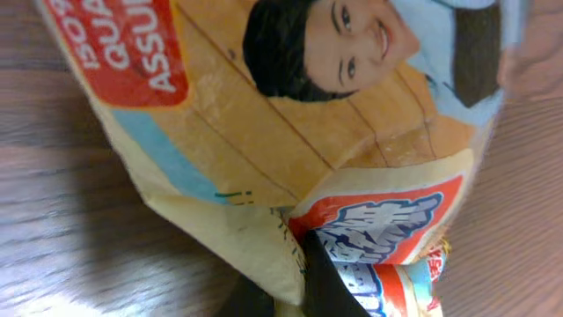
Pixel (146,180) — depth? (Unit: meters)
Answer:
0.062
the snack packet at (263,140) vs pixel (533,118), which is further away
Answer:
pixel (533,118)
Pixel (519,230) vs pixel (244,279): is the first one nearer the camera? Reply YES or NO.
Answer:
NO
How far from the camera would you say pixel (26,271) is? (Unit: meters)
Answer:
0.081
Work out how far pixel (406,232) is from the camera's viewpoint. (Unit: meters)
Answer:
0.084
